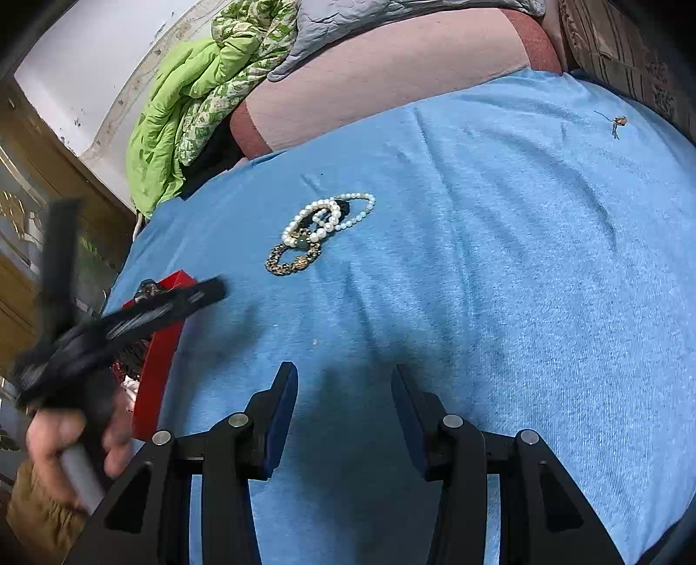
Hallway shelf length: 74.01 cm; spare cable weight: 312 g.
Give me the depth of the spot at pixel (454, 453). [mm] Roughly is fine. roughly 61 mm
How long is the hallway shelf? The hallway shelf is 74.01 cm long.
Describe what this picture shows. A black gripper is open over a bed with a blue sheet, where some beaded bracelets lie near a red box, with folded bedding at the far end and a blurry hand holding a black device on the left.
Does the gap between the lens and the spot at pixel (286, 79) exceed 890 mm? no
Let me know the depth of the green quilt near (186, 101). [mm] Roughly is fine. roughly 499 mm
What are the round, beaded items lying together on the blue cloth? Beaded bracelets
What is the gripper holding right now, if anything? Nothing
